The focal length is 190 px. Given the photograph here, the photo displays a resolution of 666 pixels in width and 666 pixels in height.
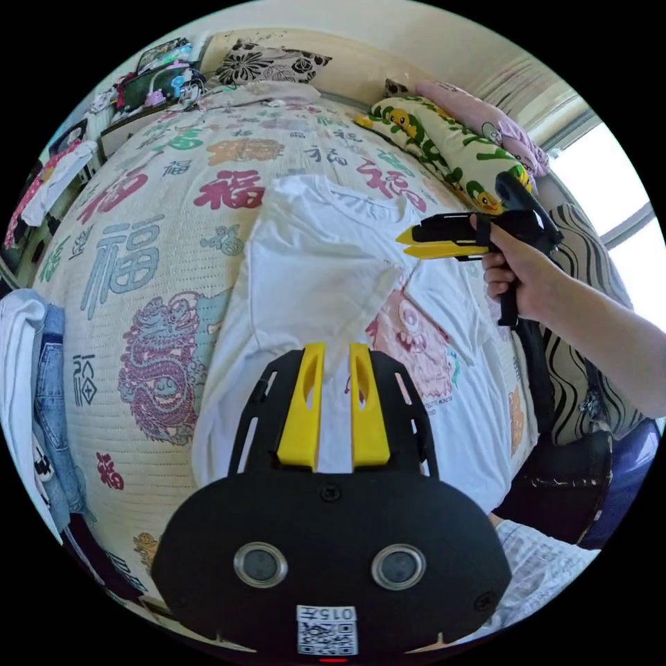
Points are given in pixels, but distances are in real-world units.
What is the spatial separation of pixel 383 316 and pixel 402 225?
204mm

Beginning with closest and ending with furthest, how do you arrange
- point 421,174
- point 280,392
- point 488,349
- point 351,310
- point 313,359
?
point 280,392
point 313,359
point 351,310
point 488,349
point 421,174

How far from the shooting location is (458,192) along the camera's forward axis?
0.574m

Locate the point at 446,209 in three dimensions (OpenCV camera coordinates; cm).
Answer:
(33.6, -39.3, 45.2)

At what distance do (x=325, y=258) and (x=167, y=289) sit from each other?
19.3 cm

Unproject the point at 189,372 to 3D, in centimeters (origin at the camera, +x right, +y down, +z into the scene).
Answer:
(-13.8, 3.0, 15.3)

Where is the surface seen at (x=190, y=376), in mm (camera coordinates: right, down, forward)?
(-137, 34, 152)

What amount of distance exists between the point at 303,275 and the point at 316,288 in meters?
0.022

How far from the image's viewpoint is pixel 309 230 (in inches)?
9.44

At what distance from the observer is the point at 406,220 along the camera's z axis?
32.3cm

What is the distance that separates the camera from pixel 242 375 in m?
0.170

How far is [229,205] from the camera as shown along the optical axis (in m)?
0.211

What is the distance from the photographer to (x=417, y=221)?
1.121ft

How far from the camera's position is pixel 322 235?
244 mm

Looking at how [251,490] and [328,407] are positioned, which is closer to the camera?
[251,490]

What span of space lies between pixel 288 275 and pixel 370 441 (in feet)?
0.642

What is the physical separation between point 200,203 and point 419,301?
0.353 m

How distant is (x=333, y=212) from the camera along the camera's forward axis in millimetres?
262

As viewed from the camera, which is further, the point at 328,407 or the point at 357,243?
the point at 357,243

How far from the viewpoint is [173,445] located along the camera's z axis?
0.130 meters

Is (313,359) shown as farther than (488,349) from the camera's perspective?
No

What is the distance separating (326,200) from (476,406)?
0.424 m

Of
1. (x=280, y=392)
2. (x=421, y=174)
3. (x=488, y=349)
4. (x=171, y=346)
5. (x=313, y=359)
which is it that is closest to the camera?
(x=280, y=392)
